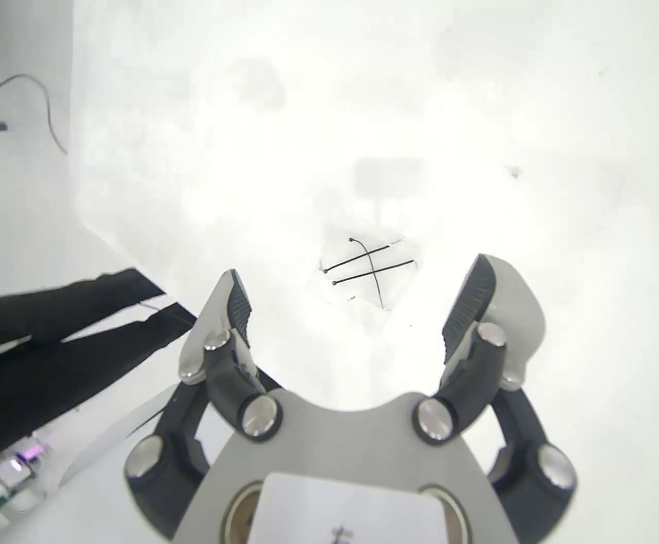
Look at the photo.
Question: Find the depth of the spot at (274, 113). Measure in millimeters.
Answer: 245 millimeters.

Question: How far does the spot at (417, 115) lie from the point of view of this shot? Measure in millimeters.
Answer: 208 millimeters.

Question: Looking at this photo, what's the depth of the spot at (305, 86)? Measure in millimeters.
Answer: 228 millimeters.

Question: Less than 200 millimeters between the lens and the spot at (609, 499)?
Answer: No.

